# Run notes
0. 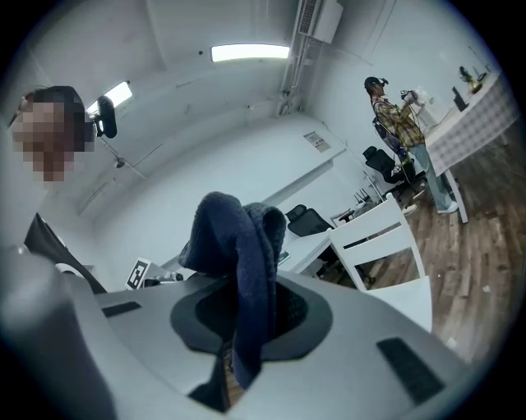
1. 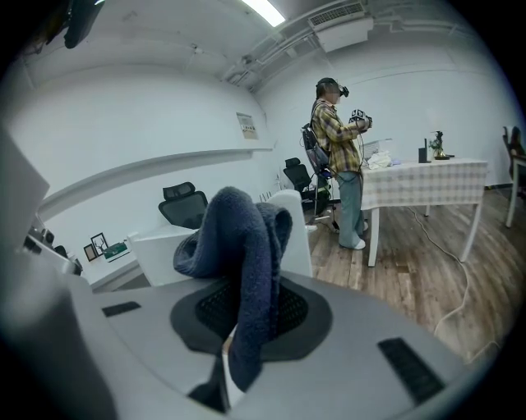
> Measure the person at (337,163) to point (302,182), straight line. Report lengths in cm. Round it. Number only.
131
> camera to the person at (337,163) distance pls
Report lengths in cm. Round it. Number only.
86
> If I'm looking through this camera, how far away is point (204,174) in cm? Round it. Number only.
160
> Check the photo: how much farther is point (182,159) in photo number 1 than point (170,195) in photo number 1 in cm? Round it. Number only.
29
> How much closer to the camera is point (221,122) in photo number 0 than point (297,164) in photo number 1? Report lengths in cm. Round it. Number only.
41
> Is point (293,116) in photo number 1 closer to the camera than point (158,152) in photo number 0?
No.
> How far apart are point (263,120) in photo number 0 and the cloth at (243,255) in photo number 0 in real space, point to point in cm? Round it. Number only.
305
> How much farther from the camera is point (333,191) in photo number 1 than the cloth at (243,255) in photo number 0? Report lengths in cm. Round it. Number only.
218
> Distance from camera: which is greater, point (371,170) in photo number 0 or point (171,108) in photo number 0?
point (371,170) in photo number 0
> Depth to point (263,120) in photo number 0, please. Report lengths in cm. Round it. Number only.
238
